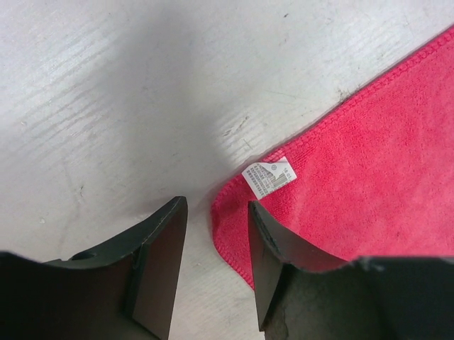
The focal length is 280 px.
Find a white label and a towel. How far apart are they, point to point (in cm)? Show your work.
White label: at (265, 177), depth ~ 15.2 cm
Towel: at (371, 193), depth ~ 17.9 cm
Offset in the image plane ~ 7.3 cm
Depth offset = 17.9 - 15.2 = 2.7 cm
Straight-line distance = sqrt(offset in the image plane**2 + depth offset**2) = sqrt(7.3**2 + 2.7**2) = 7.8 cm
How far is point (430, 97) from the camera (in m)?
0.160
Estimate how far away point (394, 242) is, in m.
0.204
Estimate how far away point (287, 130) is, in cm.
15.0
